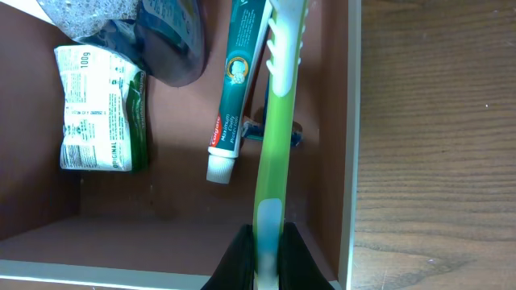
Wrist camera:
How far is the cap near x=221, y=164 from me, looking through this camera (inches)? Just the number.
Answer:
6.9
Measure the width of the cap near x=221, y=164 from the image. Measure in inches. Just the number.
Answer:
0.6
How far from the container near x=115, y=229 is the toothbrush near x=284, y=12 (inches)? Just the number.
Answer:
6.7
